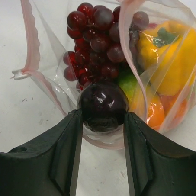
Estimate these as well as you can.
* **tool tip to the yellow bell pepper at column 173, row 53:** 11 cm.
* **Euclidean distance to the dark purple eggplant at column 103, row 103 from fingertips:** 2 cm.
